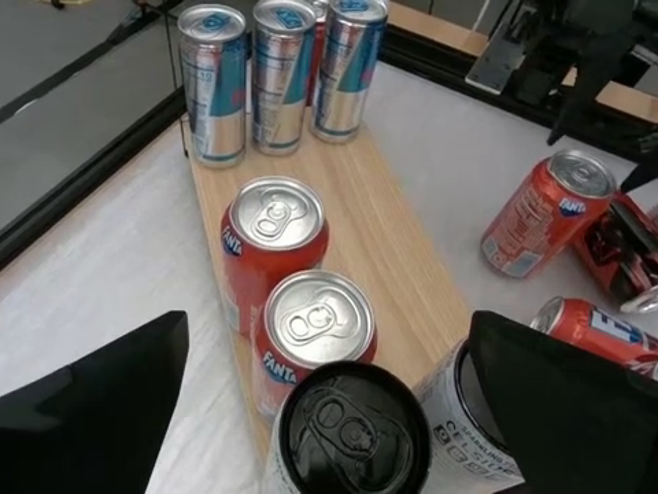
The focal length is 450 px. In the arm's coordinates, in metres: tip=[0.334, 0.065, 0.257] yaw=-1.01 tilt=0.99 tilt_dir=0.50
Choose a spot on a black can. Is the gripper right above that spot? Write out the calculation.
Black can: pixel (350, 419)
Spot straight below the gripper: (296, 407)
Offset right in the picture ≈ 0.019 m
Offset up in the picture ≈ -0.003 m
Picture right, in the arm's axes = (cos(yaw), sin(yaw)) = (cos(-1.01), sin(-1.01)) = (0.532, -0.847)
Picture up, in the arm's axes = (-sin(yaw), cos(yaw)) = (0.847, 0.532)
Move = offset right · picture right + offset up · picture up = 0.019 · (0.532, -0.847) + (-0.003) · (0.847, 0.532) = (0.008, -0.018) m
New position = tip + move = (0.334, 0.065) + (0.008, -0.018) = (0.342, 0.047) m
Length of the move = √(0.008² + (-0.018)²) = 0.01970 m
Lined up (within 0.02 m)? 0.01970 < 0.02, so yes
